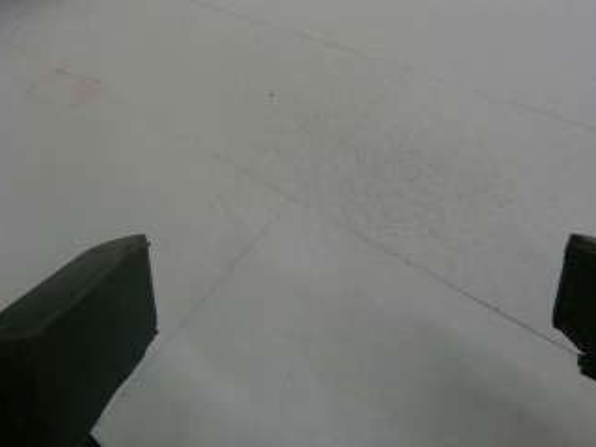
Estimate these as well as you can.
Question: With point (535, 379) as zero, what's the depth of point (56, 94)? Round it. Reply in plain English.
Answer: Depth difference is 12cm.

Question: Which sits closer to the camera, point (477, 56) or point (325, 393), in this frame? Reply in plain English.
Answer: The nearer one is point (325, 393).

Question: Point (505, 311) or point (259, 108), farther from camera? Reply in plain English.
Answer: That would be point (259, 108).

Question: What's the depth to point (429, 54)? Round it. Reply in plain English.
Answer: 21cm, roughly.

